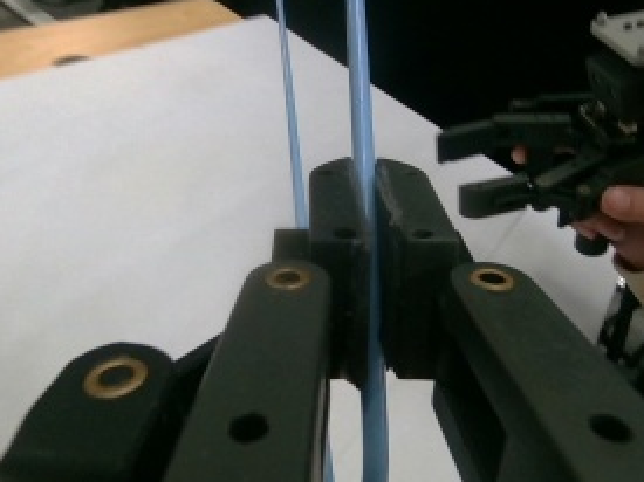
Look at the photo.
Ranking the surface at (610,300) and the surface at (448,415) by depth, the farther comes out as the surface at (610,300).
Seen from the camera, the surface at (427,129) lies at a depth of 56 cm.
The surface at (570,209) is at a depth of 30 cm.
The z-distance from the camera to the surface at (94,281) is 31 cm.
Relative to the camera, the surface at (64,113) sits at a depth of 41 cm.
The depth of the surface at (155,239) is 35 cm.
